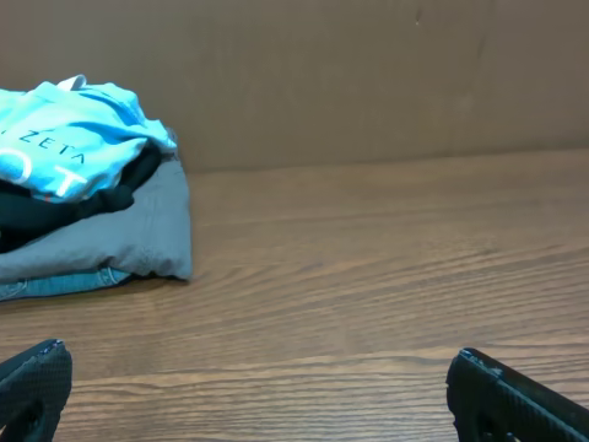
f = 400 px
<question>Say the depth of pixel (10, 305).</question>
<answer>Roughly 34.5 cm from the viewpoint.</answer>
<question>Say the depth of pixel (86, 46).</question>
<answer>Roughly 48.6 cm from the viewpoint.</answer>
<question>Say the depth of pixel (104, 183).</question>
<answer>Roughly 37.7 cm from the viewpoint.</answer>
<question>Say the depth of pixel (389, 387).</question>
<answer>Roughly 28.5 cm from the viewpoint.</answer>
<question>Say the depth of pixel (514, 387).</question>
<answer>Roughly 7.6 cm from the viewpoint.</answer>
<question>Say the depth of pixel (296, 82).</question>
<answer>Roughly 55.5 cm from the viewpoint.</answer>
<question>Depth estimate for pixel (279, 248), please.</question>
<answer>Pixel (279, 248) sits about 43.2 cm away.</answer>
